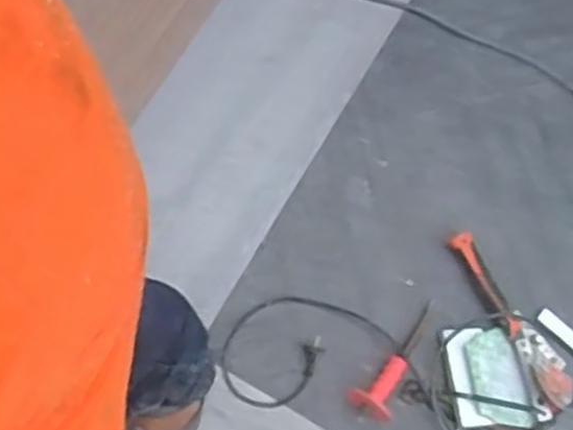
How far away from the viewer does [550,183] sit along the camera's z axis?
1.426 m

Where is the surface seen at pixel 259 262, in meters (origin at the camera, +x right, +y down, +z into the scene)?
(-0.046, 0.080, 1.387)

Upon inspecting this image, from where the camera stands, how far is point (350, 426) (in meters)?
1.319

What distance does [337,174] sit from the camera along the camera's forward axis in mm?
1447

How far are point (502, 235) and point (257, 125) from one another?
47.6 cm

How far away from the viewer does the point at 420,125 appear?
1.455 m

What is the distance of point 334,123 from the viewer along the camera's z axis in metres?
1.483

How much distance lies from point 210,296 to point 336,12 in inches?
23.34

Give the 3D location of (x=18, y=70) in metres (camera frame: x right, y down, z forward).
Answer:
(-0.055, -0.030, 0.167)

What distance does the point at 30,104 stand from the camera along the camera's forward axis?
0.556ft

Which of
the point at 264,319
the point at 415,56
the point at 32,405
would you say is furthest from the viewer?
the point at 415,56

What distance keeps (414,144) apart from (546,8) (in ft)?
1.310

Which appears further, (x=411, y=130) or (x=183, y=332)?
(x=411, y=130)

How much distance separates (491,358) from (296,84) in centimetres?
60.0

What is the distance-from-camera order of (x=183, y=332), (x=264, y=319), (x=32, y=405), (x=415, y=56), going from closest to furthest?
(x=32, y=405) → (x=183, y=332) → (x=264, y=319) → (x=415, y=56)

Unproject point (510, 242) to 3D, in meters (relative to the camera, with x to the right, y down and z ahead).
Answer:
(0.390, 0.048, 1.392)

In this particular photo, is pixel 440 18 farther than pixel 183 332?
Yes

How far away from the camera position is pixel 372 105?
1.474 meters

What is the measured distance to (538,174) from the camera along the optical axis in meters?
1.432

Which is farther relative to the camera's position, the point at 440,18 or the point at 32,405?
the point at 440,18

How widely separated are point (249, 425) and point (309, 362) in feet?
0.450

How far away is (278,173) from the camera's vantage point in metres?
1.417

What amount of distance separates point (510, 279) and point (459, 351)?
0.160 metres
